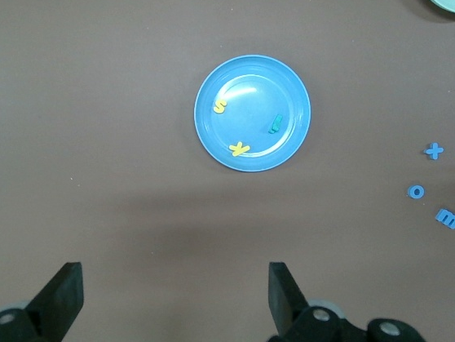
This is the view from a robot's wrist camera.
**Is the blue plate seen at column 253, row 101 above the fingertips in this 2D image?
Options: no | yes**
yes

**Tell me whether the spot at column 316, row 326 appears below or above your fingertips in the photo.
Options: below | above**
below

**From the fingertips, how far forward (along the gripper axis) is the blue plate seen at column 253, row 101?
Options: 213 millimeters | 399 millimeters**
399 millimeters

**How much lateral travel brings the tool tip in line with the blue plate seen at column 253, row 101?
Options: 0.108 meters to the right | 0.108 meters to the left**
0.108 meters to the right

